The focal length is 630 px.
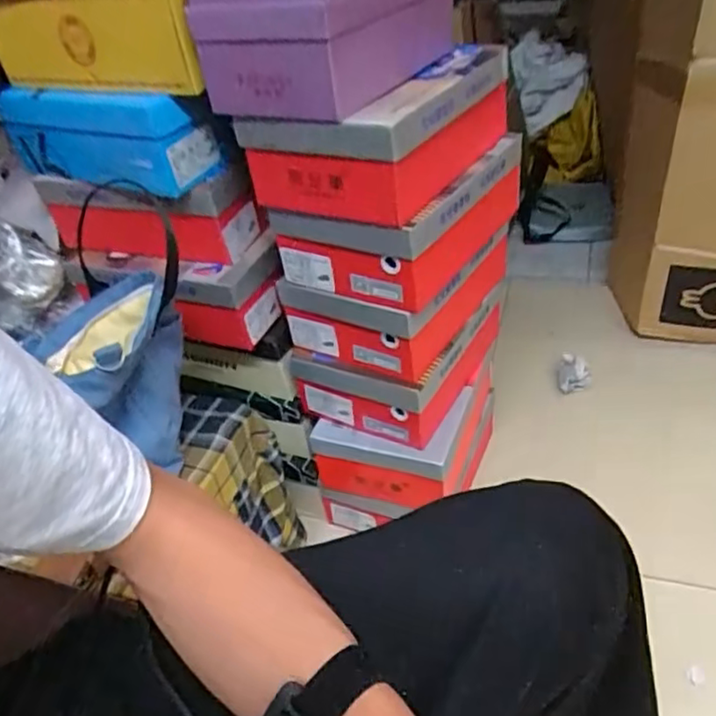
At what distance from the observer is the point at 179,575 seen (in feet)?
1.085

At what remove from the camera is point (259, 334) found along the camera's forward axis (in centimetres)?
90.4

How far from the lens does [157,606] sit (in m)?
0.333

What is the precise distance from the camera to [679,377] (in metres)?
1.268

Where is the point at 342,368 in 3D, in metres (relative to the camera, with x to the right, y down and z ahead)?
(-0.021, 0.015, 0.866)

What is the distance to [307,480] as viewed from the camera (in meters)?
1.029

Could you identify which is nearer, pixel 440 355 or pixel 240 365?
pixel 440 355

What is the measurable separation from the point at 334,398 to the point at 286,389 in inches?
3.56

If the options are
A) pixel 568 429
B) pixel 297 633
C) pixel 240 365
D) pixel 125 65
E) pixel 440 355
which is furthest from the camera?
pixel 568 429

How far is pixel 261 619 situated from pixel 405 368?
531mm

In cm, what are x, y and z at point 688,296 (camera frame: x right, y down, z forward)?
(62.6, -11.7, 119.8)

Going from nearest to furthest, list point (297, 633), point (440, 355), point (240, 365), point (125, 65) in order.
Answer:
point (297, 633) → point (125, 65) → point (440, 355) → point (240, 365)

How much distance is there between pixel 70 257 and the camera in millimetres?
961

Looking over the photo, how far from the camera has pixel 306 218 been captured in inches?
30.08

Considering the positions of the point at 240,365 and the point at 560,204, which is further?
the point at 560,204

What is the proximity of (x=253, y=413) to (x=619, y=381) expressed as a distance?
2.698ft

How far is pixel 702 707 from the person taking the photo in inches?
30.32

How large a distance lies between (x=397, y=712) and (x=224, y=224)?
26.00 inches

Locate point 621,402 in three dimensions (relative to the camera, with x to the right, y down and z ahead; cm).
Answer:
(54.2, 9.1, 130.0)

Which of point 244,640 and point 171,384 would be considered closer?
point 244,640

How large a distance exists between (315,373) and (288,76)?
40.4 cm

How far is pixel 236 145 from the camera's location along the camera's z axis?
0.743m

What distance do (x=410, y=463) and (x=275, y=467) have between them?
189 mm
